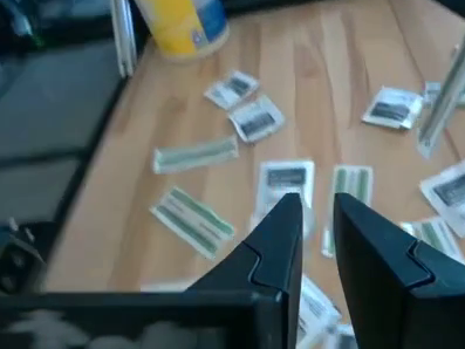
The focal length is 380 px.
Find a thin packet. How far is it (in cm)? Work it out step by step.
Pixel: (392, 110)
Edges: (372, 103), (418, 113)
Size in pixels = √((418 - 372)² + (113 - 103)²) = 47 px
True size ≈ 4.8 cm
Depth = focal length × true size / size in pixels = 380 × 4.8 / 47 = 38.8 cm
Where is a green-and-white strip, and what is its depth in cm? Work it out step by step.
Pixel: (179, 158)
Edges: (154, 162), (237, 148)
Size in pixels = √((237 - 154)² + (162 - 148)²) = 84 px
True size ≈ 9.2 cm
Depth = focal length × true size / size in pixels = 380 × 9.2 / 84 = 41.6 cm
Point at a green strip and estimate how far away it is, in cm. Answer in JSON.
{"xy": [205, 213], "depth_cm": 34.9}
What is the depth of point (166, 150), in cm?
41.7
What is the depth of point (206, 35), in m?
0.516
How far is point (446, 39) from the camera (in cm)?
46.0
